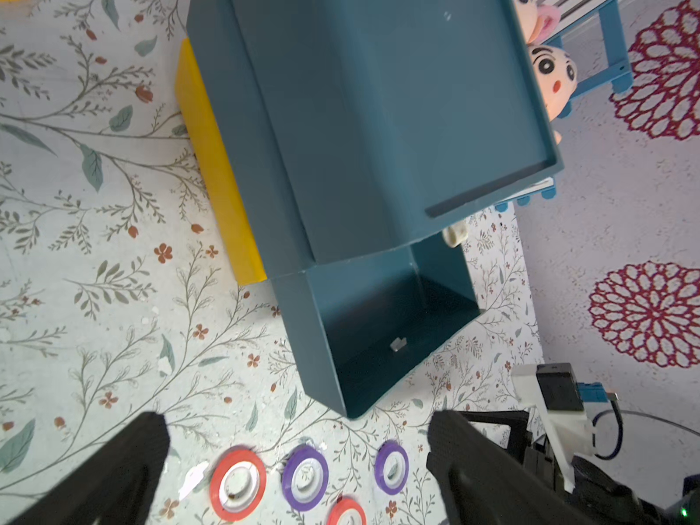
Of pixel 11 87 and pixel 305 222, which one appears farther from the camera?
pixel 11 87

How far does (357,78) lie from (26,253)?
0.886ft

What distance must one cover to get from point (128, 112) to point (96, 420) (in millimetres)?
256

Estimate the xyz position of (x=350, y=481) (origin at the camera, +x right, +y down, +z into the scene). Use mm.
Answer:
(-3, 240, 348)

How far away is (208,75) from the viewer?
206mm

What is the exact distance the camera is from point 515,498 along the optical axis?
6.8cm

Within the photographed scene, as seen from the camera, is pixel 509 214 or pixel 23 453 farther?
pixel 509 214

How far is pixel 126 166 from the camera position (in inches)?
9.53

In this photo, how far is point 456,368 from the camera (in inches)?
19.51

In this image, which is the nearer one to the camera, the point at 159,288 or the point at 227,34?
the point at 227,34

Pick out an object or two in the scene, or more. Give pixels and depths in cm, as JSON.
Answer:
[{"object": "yellow slab", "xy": [216, 173], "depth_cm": 24.3}]

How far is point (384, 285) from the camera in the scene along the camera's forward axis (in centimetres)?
31.2

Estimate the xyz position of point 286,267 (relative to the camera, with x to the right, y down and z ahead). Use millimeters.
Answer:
(-46, 4, 200)

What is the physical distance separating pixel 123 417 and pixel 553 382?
38.0 cm

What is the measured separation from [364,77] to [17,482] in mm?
333

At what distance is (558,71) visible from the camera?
1.572 feet

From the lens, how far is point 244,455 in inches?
10.77

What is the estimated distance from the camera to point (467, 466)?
0.084m
